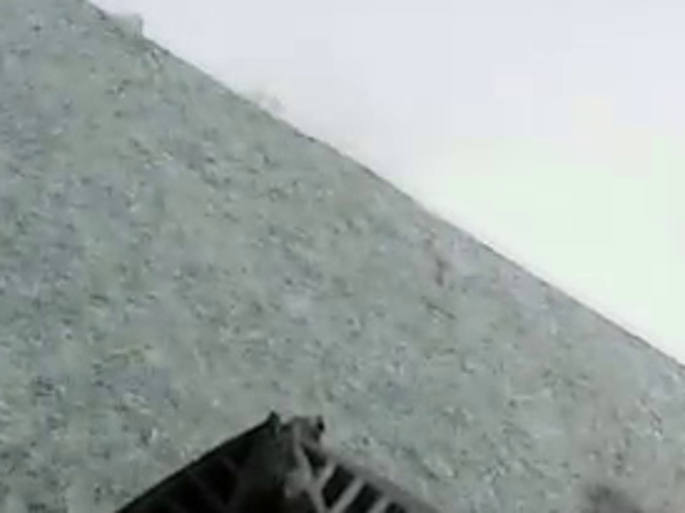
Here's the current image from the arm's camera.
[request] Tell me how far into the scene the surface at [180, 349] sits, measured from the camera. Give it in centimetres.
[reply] Roughly 32.8cm
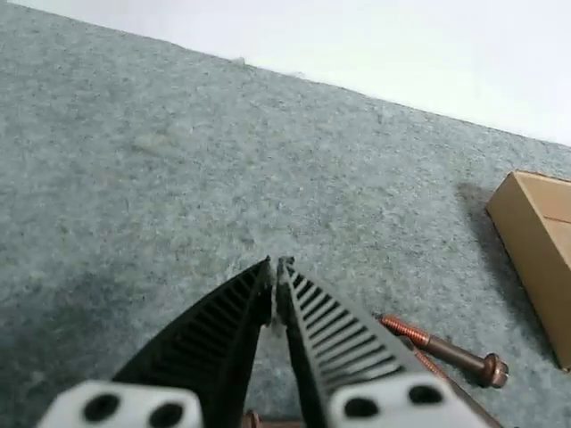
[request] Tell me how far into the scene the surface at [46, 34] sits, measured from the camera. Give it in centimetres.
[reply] Roughly 38.0cm
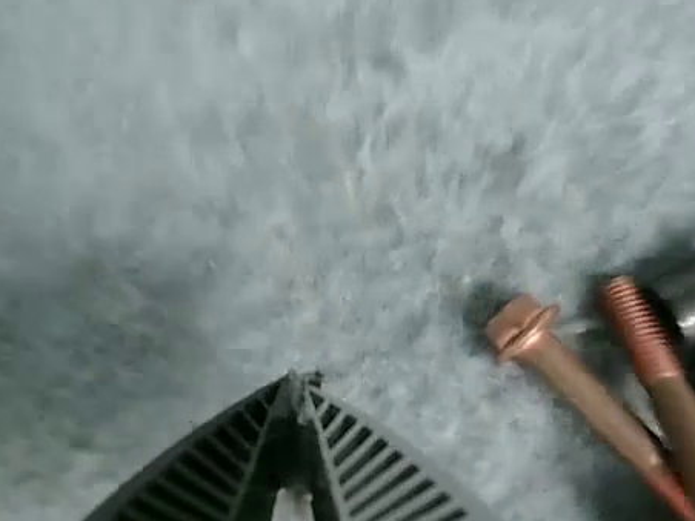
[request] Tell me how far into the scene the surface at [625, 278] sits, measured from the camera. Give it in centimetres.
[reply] Roughly 17.9cm
